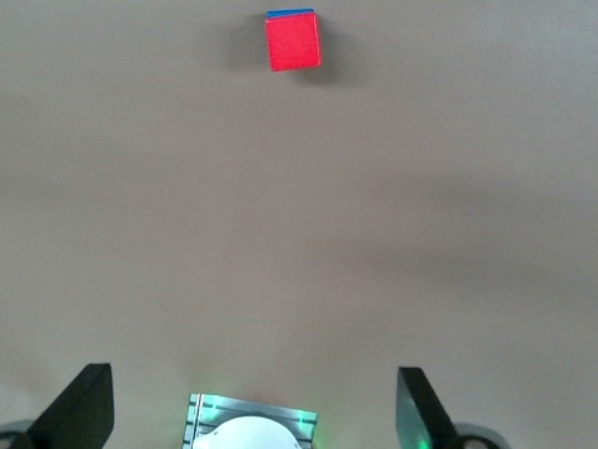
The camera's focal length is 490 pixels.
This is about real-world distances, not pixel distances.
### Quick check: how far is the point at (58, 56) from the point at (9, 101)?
~86 mm

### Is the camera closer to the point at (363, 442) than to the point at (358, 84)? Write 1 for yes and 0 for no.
0

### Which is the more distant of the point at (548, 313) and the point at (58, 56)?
the point at (548, 313)

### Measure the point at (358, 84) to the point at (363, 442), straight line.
~547 mm

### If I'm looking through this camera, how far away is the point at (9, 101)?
~570 mm

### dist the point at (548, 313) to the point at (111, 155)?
~624 mm

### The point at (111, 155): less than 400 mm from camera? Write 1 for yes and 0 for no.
0

